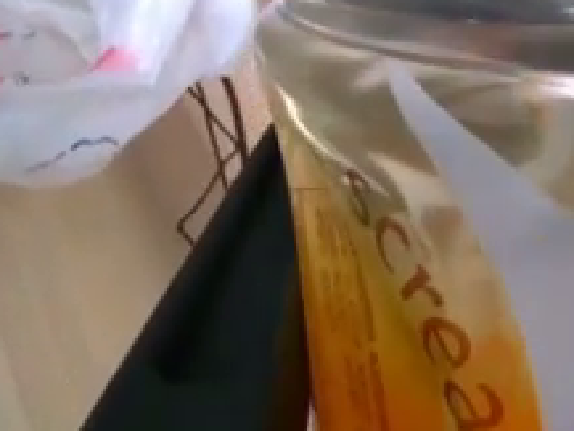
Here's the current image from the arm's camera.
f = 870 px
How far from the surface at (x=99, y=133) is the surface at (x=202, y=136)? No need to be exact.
11 inches.
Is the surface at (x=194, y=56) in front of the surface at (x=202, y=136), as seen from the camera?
Yes.
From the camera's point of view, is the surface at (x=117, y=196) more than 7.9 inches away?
Yes.
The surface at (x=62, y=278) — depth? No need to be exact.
15 inches.
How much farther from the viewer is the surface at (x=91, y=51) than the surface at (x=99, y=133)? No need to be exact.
3 inches.
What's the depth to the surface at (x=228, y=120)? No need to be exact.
24 inches.
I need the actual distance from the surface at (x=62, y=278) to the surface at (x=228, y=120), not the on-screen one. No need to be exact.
10 inches.
